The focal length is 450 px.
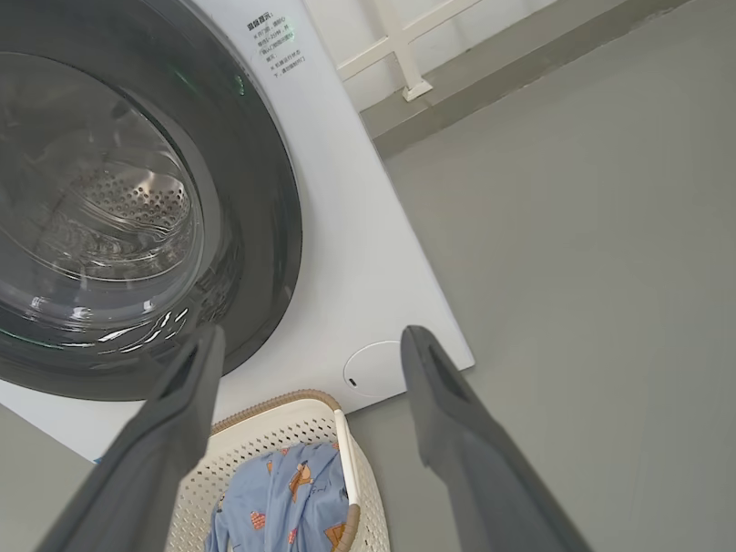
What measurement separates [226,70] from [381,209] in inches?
7.77

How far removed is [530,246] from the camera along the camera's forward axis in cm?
75.1

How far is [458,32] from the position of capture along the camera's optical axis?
48.57 inches

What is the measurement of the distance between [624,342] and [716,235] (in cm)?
20.2

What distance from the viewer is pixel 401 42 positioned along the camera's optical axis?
1.128 metres

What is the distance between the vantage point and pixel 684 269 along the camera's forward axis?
2.012 ft

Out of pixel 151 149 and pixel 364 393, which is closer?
pixel 151 149

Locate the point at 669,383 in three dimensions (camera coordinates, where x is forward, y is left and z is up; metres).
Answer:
(0.523, -0.315, -0.112)

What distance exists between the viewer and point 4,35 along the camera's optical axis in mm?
285

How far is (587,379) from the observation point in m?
0.562

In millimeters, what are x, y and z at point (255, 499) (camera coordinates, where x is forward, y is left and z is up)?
(509, 129, -257)

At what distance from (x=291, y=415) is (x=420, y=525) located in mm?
187

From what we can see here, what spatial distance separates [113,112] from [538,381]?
0.551 meters

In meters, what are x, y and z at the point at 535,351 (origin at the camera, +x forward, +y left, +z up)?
(0.614, -0.209, -0.095)

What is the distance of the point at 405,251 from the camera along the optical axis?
483mm

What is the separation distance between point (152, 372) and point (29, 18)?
35.6 centimetres

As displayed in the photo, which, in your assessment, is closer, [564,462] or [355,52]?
[564,462]

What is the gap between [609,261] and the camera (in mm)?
669

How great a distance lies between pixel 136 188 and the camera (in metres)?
0.431

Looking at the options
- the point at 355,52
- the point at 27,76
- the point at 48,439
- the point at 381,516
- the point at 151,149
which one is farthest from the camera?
the point at 355,52

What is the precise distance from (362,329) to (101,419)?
1.221 ft

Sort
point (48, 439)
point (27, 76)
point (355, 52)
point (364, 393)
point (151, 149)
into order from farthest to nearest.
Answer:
point (355, 52), point (48, 439), point (364, 393), point (151, 149), point (27, 76)

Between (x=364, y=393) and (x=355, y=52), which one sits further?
(x=355, y=52)
